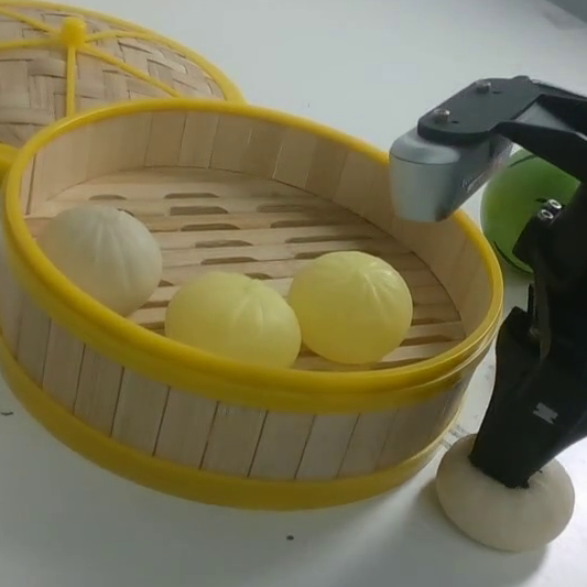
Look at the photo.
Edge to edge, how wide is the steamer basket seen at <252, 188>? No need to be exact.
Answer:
19 cm
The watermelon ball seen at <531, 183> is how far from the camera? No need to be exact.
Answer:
55 cm
